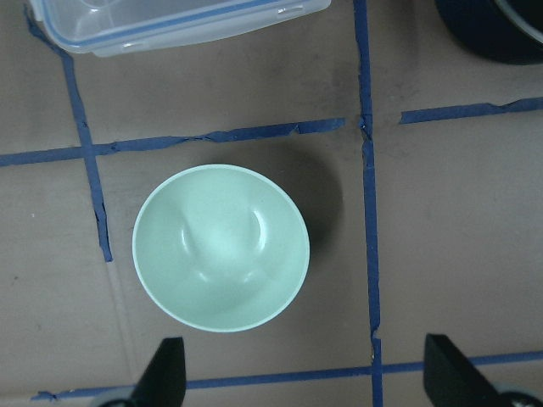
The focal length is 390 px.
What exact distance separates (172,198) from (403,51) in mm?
221

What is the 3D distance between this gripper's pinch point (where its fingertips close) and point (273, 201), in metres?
0.172

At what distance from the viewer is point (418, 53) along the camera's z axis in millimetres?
313

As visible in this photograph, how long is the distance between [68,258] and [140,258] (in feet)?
0.335

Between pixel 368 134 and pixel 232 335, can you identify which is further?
pixel 232 335

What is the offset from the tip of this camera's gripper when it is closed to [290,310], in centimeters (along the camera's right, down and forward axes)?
(0.2, 4.5, 21.3)

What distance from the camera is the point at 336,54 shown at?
12.39 inches

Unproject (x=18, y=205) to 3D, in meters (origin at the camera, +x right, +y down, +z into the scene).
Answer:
(-0.232, 0.004, 0.350)

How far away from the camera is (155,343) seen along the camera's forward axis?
383 millimetres

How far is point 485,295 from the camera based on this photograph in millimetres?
363

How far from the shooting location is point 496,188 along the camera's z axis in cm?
33.9

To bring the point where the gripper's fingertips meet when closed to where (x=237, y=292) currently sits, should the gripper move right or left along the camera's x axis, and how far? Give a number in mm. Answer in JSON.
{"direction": "left", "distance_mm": 45}

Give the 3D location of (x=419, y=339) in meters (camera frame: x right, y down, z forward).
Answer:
(0.137, 0.134, 0.376)

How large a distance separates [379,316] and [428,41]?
9.67 inches

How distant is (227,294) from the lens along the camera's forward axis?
0.348 metres

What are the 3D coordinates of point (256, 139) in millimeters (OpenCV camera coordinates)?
(-17, -52, 333)

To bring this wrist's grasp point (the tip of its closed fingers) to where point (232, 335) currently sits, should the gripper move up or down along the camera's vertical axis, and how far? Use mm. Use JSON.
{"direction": "down", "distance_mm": 71}

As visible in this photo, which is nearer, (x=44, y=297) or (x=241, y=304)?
(x=241, y=304)

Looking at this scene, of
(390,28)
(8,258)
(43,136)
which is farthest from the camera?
(8,258)

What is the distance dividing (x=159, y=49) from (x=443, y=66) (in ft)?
0.753

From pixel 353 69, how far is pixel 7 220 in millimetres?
332

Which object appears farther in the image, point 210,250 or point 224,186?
point 210,250

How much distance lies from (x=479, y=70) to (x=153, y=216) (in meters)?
0.288

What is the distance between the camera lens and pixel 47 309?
0.375 metres

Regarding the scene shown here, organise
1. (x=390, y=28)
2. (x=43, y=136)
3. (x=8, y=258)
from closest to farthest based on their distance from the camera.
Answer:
(x=390, y=28) → (x=43, y=136) → (x=8, y=258)

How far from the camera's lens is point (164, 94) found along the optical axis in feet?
1.065

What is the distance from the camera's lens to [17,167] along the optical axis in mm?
342
